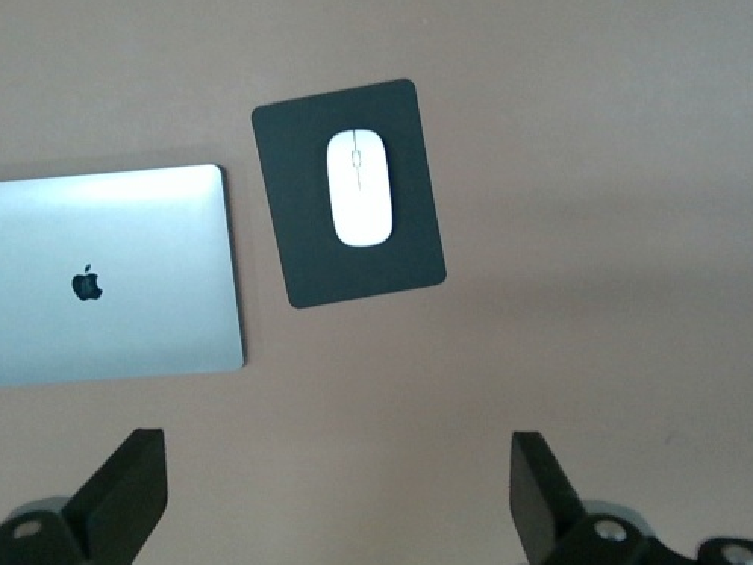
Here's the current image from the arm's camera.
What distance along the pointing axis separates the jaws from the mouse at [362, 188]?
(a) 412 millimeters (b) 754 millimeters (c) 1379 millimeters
(a)
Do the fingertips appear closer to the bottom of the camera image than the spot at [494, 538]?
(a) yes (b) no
(b)
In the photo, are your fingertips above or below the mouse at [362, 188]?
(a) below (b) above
(a)
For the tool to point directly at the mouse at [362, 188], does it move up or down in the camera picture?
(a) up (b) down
(a)
